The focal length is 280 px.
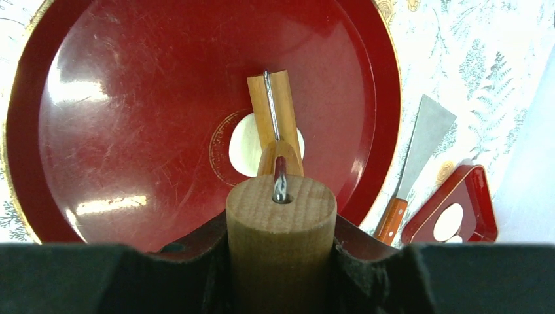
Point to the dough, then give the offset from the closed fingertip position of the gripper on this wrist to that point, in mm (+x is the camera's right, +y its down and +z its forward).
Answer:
(243, 148), offset (-30, -28, 88)

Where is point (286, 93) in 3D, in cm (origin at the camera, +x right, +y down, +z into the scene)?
(0.5, -4.8, 20.4)

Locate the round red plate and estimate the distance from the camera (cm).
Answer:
[131,98], 18.8 cm

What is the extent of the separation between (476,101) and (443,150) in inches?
3.15

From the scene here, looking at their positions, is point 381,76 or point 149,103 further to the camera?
point 381,76

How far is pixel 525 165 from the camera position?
471 millimetres

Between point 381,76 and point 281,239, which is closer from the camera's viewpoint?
point 281,239

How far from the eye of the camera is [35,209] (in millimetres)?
168

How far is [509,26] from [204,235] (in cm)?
46.0

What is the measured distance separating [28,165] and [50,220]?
3.9cm

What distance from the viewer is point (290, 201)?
0.089m

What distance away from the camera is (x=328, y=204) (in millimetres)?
86

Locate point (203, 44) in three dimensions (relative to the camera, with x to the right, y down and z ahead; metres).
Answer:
(-0.054, -0.081, 0.198)

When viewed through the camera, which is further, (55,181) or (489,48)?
(489,48)

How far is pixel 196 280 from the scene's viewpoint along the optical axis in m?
0.048

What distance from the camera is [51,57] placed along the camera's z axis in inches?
6.26

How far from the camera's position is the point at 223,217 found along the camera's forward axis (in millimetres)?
103

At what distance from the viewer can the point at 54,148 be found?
17.6 cm

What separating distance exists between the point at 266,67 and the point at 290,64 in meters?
0.022

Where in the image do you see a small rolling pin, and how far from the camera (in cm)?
[273, 104], 19.9 cm
